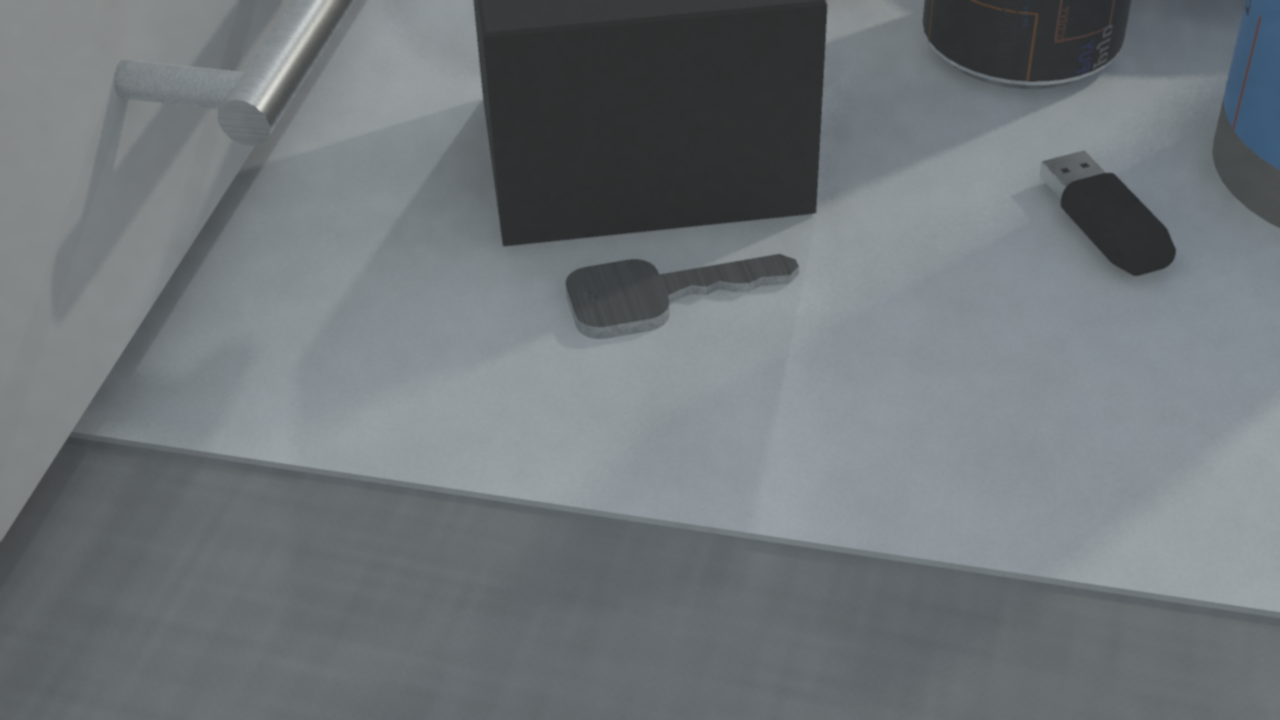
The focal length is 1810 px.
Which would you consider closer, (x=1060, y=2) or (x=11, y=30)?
(x=11, y=30)

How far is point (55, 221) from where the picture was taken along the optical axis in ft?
1.139

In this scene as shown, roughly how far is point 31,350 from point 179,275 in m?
0.079

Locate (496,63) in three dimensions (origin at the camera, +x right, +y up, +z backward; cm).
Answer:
(-3.1, 6.4, -39.1)

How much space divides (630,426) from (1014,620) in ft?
0.294

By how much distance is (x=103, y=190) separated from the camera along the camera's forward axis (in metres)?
0.364

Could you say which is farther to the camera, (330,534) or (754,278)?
(754,278)

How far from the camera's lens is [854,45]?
1.595 ft

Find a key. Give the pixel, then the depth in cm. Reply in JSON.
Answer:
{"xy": [651, 293], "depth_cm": 40.7}

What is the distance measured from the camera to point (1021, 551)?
13.90 inches

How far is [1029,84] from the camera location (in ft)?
1.521

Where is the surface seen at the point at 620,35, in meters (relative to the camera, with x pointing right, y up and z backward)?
(-0.004, 0.070, -0.391)

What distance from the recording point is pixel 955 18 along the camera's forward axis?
0.462 metres

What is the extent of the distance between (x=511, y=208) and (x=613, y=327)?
4.1 centimetres

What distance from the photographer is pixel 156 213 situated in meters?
0.389

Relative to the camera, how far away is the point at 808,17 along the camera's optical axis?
394 millimetres

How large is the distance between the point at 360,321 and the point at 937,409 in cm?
13.0

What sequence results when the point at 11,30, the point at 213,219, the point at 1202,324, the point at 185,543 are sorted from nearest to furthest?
the point at 11,30
the point at 185,543
the point at 1202,324
the point at 213,219
